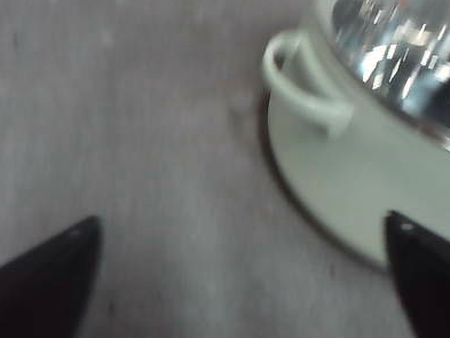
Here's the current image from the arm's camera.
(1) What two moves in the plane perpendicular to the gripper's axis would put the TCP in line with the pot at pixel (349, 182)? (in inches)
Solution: 2.5 in right / 2.8 in down.
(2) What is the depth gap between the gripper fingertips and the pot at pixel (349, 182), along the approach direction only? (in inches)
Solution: 6.6 in.
